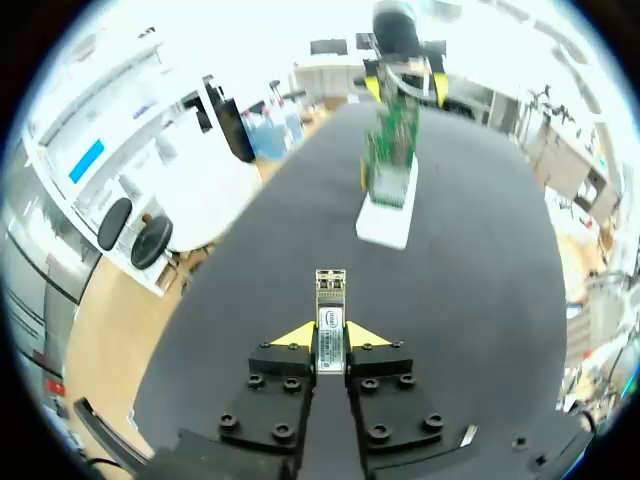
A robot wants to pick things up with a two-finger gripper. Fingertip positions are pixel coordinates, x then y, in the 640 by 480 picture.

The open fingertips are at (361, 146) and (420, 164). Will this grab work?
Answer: Yes

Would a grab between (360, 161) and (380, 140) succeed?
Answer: Yes

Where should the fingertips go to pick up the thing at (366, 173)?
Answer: [[355, 150], [423, 158]]

